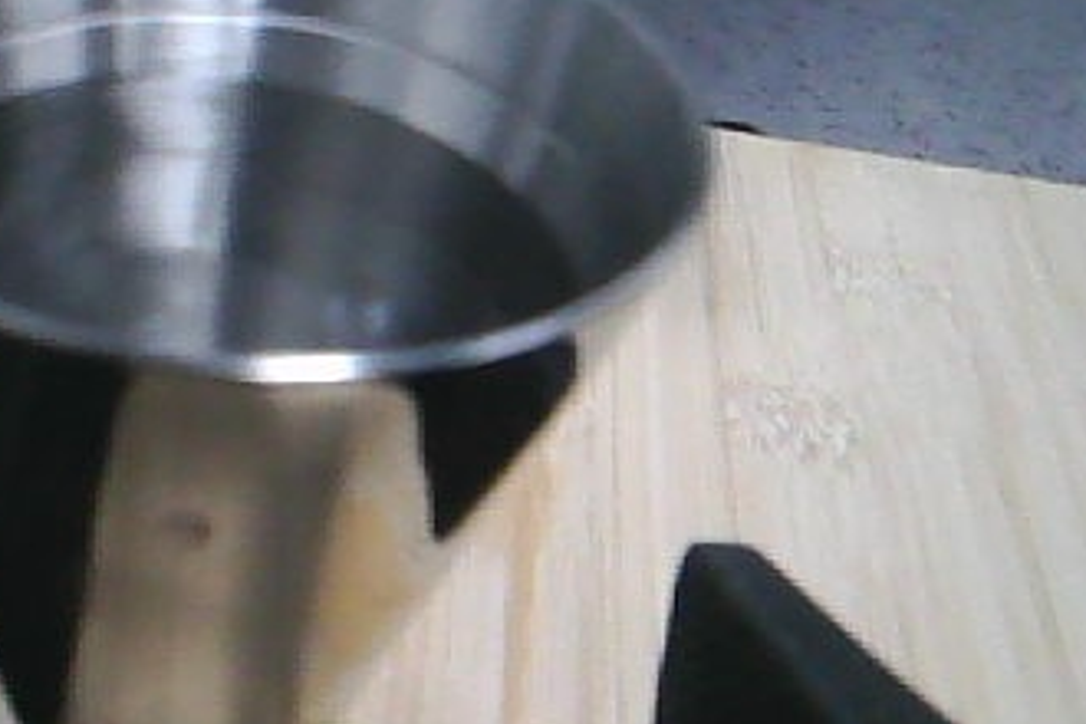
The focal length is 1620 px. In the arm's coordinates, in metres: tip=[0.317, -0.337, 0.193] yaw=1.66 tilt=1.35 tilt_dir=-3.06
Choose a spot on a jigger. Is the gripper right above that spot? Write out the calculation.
Jigger: pixel (235, 202)
Where the gripper would land: (315, 649)
Error right in the picture ≈ -0.007 m
Error up in the picture ≈ 0.010 m
Picture right, in the arm's axes = (cos(yaw), sin(yaw)) = (cos(1.66), sin(1.66)) = (-0.089, 0.996)
Picture up, in the arm's axes = (-sin(yaw), cos(yaw)) = (-0.996, -0.089)
Move = error right × picture right + error up × picture up = -0.007 × (-0.089, 0.996) + 0.010 × (-0.996, -0.089) = (-0.009, -0.008) m
Goal = tip + move = (0.317, -0.337) + (-0.009, -0.008) = (0.308, -0.345) m
Distance to move = √((-0.009)² + (-0.008)²) = 0.012 m
Lined up (within 0.02 m)? 0.012 < 0.02, so yes
